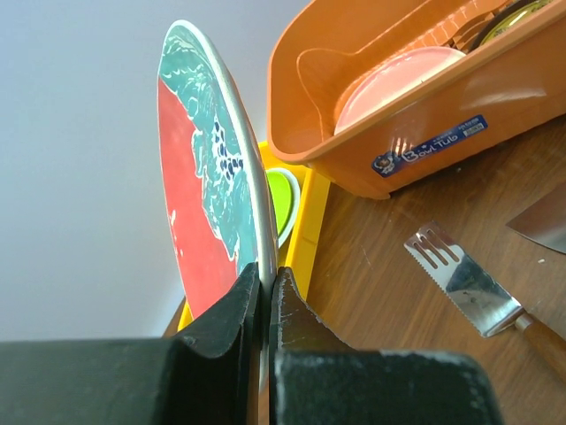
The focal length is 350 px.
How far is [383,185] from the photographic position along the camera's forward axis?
42.8 cm

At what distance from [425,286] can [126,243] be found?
56.5 cm

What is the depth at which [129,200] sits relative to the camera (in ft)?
2.170

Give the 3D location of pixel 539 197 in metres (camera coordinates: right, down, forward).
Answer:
(0.256, -0.019, 0.349)

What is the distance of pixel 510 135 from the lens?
1.182 ft

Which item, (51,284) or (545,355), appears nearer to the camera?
(545,355)

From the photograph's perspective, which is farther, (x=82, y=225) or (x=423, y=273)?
(x=82, y=225)

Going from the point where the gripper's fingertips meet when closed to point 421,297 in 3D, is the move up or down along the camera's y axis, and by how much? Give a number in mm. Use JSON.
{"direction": "down", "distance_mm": 70}

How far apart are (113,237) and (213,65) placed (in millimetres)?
622

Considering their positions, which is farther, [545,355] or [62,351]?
[545,355]

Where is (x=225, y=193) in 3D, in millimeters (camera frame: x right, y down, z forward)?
(-38, -13, 205)

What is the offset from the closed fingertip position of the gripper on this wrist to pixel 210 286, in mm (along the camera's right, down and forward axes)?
(-47, 26, 96)

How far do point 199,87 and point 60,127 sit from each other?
1.611ft

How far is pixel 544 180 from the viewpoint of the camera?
1.153 ft

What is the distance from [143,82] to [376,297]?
52.9 centimetres

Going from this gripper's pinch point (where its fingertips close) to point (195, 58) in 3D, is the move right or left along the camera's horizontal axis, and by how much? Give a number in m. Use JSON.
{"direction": "left", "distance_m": 0.042}

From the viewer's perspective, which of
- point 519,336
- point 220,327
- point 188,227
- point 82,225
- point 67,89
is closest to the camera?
point 220,327

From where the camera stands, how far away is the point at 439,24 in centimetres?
50.0

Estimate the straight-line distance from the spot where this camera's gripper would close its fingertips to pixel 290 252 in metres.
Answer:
0.333

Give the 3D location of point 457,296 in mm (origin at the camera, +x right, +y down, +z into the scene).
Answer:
(182, 87, 368)

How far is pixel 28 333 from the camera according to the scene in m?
0.644

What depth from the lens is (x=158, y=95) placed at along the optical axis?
0.824 feet

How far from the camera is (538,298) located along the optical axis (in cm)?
31.9

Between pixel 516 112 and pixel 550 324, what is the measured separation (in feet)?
0.653

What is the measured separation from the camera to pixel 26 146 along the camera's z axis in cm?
54.7

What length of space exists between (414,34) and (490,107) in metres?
0.261

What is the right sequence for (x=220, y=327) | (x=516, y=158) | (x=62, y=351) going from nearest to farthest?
(x=62, y=351), (x=220, y=327), (x=516, y=158)
